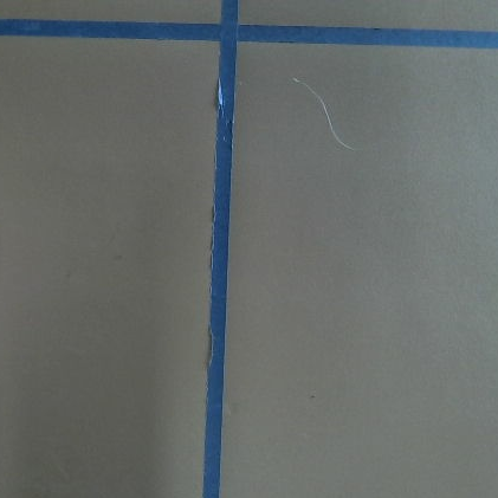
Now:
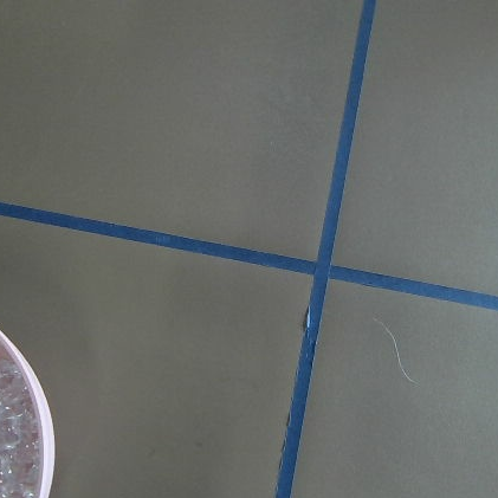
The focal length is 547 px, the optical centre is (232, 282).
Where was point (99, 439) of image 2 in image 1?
[8, 270]
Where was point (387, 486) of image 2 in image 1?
[331, 267]
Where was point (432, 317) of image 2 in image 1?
[364, 68]
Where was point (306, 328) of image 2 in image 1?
[219, 106]
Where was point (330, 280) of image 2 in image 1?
[240, 44]
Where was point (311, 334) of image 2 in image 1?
[226, 112]
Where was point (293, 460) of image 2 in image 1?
[225, 257]
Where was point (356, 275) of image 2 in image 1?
[270, 31]
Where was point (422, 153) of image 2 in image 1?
out of view
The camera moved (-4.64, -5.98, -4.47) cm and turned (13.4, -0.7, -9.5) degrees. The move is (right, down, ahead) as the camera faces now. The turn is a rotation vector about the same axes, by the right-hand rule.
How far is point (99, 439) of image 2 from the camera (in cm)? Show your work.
Same point in image 1: (8, 270)
Lens distortion: small
Without the rotation = (8, 270) rotated by (-13.4, 0.7, 9.5) degrees = (7, 362)
Parallax in x = 7 - 99 = -92 px
Pixels from centre = 7 - 232 = -225 px
Depth = (focal length * move right - pixels from centre * move ahead) / parallax = (547 * (-4.64) - (-225) * (-4.47)) / (-92) = (-2538.08 - 1005.75) / (-92) = -3543.83 / (-92) = 38.5 cm
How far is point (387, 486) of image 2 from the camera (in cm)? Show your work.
Same point in image 1: (331, 267)
Lens distortion: small
Without the rotation = (331, 267) rotated by (-13.4, 0.7, 9.5) degrees = (331, 414)
Parallax in y = 414 - 486 = -72 px
Pixels from centre = 414 - 282 = 132 px
Depth = (focal length * move down - pixels from centre * move ahead) / parallax = (547 * (-5.98) - 132 * (-4.47)) / (-72) = (-3271.06 - (-590.04)) / (-72) = -2681.02 / (-72) = 37.2 cm
